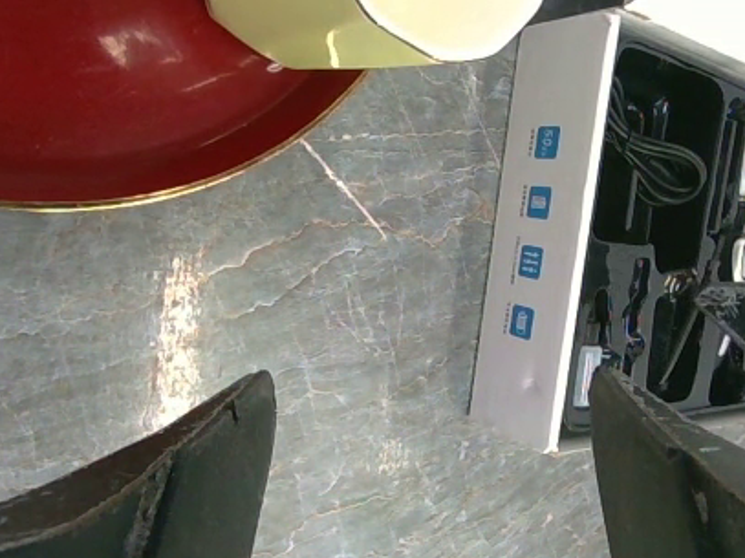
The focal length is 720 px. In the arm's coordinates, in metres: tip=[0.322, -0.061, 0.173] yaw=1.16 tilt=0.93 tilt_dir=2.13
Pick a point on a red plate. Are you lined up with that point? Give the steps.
Red plate: at (39, 61)
Going straight down, the gripper lands at: (182, 287)
Offset right in the image ≈ -0.044 m
Offset up in the image ≈ 0.082 m
Image right, in the arm's axes = (cos(yaw), sin(yaw)) = (cos(1.16), sin(1.16)) = (0.399, 0.917)
Image up, in the arm's axes = (-sin(yaw), cos(yaw)) = (-0.917, 0.399)
Move = offset right × image right + offset up × image up = -0.044 × (0.399, 0.917) + 0.082 × (-0.917, 0.399) = (-0.093, -0.008) m
Goal = tip + move = (0.322, -0.061) + (-0.093, -0.008) = (0.229, -0.069) m
Length of the move = √((-0.093)² + (-0.008)²) = 0.093 m
Lined up (within 0.02 m)? 0.093 ≥ 0.02, so no
